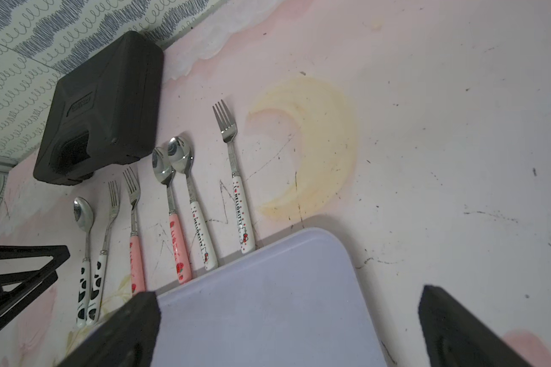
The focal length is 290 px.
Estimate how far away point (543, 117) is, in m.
0.206
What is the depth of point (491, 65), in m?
0.234
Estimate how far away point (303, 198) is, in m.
0.284
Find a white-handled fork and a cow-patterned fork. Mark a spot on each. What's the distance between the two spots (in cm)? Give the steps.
White-handled fork: at (223, 114), depth ~ 37.9 cm
Cow-patterned fork: at (92, 315), depth ~ 39.1 cm
Gap across the image ~ 31.5 cm
Depth gap = 39.1 - 37.9 = 1.2 cm
Distance = sqrt(gap across the image**2 + depth gap**2) = sqrt(31.5**2 + 1.2**2) = 31.5 cm
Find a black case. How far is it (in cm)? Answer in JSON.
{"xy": [101, 123], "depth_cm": 40.1}
